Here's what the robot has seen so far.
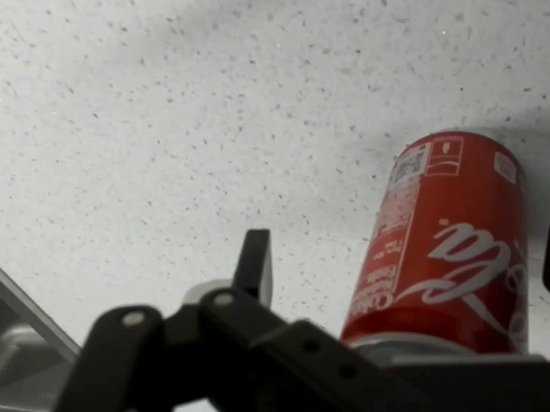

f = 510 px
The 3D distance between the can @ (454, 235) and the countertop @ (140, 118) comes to 17 centimeters.
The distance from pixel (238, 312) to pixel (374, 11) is 13 centimeters.
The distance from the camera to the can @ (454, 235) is 16 centimeters.
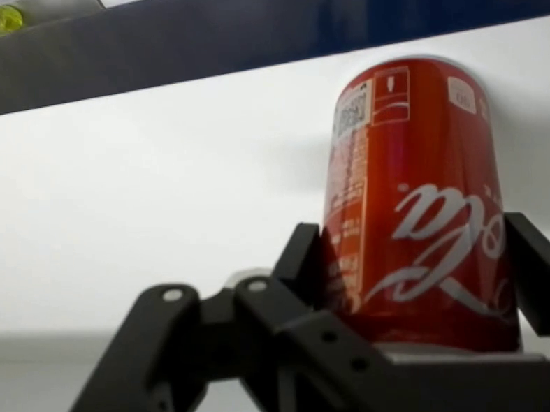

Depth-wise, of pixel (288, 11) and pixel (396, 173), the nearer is pixel (396, 173).
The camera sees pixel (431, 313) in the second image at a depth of 12 centimeters.
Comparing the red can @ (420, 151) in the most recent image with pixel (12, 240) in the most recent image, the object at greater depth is pixel (12, 240) in the most recent image.
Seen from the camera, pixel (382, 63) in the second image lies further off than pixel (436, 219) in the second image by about 4 centimeters.
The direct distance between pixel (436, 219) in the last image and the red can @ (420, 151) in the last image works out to 2 centimeters.
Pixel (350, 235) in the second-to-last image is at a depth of 26 centimeters.
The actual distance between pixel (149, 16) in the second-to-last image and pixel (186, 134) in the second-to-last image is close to 6 centimeters.
